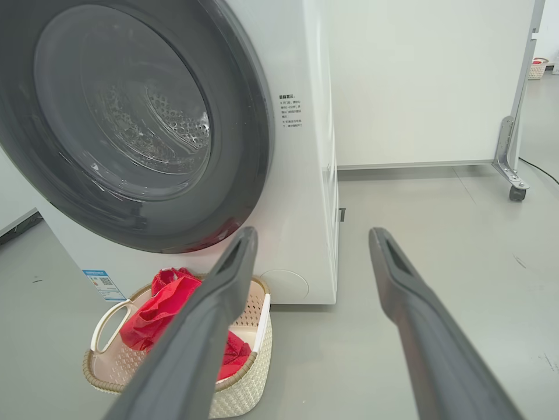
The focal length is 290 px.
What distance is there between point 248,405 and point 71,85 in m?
0.589

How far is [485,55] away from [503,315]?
0.731 meters

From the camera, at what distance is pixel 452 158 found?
0.935m

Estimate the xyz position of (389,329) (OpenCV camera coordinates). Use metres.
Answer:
(0.217, 0.237, 0.530)

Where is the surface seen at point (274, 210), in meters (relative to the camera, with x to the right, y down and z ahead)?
(-0.008, 0.002, 0.483)

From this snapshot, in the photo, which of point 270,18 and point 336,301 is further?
point 336,301

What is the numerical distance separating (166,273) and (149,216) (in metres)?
0.118

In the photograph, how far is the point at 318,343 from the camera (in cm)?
53.9

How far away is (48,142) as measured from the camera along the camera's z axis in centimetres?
50.3

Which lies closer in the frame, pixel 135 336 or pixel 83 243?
pixel 135 336

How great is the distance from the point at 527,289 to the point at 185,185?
71.7cm

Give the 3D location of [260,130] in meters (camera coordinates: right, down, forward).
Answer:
(-0.025, -0.103, 0.385)

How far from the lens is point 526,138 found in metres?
1.188

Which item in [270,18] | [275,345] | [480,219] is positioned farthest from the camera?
[480,219]

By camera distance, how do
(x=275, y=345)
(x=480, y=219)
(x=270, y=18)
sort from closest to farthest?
(x=270, y=18), (x=275, y=345), (x=480, y=219)

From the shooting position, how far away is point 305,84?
38.2 cm

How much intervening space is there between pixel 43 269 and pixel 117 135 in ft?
2.382

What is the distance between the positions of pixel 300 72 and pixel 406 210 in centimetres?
64.8

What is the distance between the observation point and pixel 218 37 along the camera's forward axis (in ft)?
1.161

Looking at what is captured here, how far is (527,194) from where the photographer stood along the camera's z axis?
824mm

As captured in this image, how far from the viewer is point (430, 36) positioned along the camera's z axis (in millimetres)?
804

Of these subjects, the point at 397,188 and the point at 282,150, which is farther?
the point at 397,188

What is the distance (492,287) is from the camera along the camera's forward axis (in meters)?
0.564
